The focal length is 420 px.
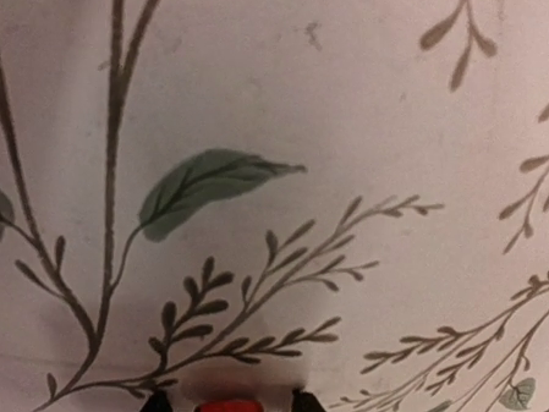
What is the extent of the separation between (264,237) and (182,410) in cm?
5.6

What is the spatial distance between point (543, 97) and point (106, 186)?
7.5cm

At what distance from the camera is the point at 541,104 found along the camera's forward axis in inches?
2.47

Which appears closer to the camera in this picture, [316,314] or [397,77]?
[397,77]

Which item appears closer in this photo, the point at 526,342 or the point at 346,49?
the point at 346,49

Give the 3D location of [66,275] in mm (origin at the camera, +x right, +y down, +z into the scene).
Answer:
(-37, 13, 67)

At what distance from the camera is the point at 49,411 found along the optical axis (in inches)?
3.58

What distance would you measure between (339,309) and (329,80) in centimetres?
4.6

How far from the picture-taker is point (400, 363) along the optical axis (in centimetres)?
9.5

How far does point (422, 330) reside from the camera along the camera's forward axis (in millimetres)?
89

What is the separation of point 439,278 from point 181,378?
0.196ft

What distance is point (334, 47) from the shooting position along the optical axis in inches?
2.11

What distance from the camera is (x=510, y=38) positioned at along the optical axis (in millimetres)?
56

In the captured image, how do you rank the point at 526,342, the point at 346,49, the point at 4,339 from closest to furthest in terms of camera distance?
the point at 346,49
the point at 4,339
the point at 526,342

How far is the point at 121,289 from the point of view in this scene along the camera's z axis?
71mm

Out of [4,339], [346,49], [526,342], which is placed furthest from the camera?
[526,342]

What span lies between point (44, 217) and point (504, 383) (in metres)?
0.137

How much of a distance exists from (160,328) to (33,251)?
2.9 centimetres

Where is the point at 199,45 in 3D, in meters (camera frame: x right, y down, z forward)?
(-0.009, -0.021, 0.051)

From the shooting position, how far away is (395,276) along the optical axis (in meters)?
0.078

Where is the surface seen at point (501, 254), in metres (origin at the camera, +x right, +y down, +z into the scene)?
(0.049, 0.011, 0.081)

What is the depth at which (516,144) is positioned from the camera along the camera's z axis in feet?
0.218

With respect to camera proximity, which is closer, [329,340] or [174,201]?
[174,201]
